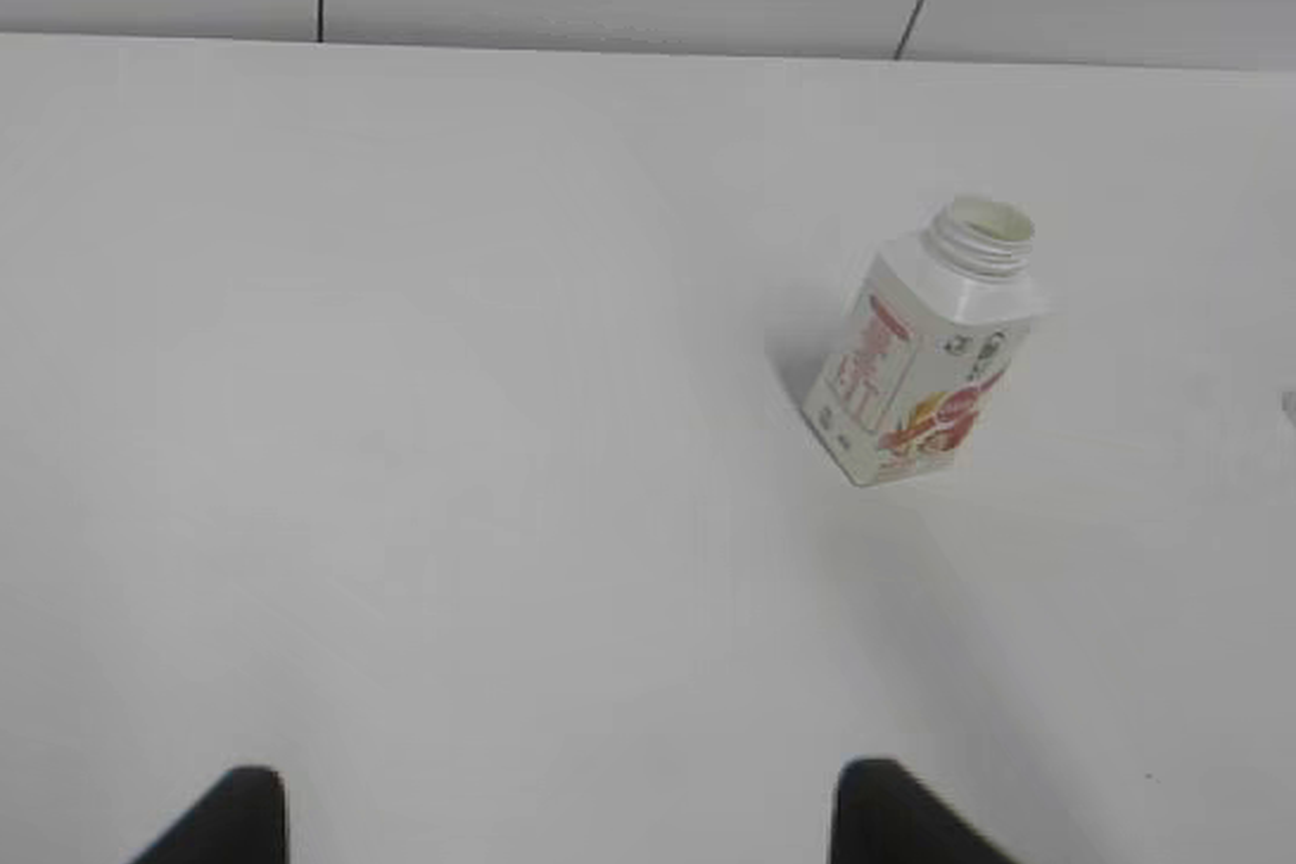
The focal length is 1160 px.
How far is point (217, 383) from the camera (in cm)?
45.6
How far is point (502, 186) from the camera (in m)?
0.563
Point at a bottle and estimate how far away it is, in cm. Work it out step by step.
Pixel: (929, 340)
Endpoints: (844, 472), (1008, 205)
Size in the image = sqrt((1008 - 844)^2 + (472 - 205)^2) = 313 px
Actual size ≈ 11.4 cm
Depth = focal length * actual size / size in the image = 1160 * 11.4 / 313 = 42.2 cm
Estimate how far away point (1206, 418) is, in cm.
51.0
